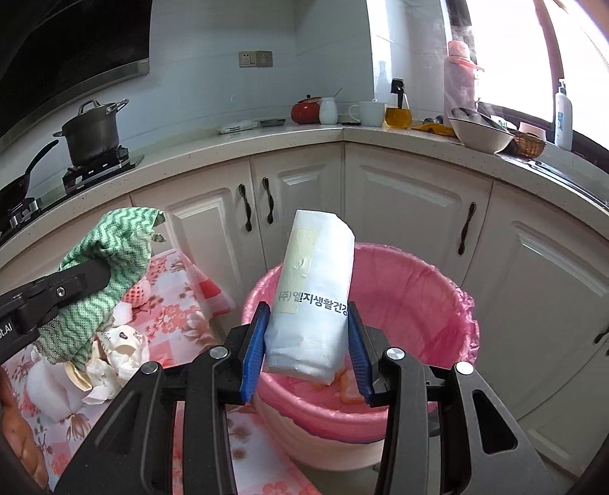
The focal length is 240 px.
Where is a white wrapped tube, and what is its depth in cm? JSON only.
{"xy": [316, 297], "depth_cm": 10.5}
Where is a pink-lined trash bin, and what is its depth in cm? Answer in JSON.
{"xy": [438, 289], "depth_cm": 25.0}
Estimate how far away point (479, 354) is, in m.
0.461
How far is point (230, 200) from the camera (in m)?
0.539
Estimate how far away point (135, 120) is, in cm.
67.0
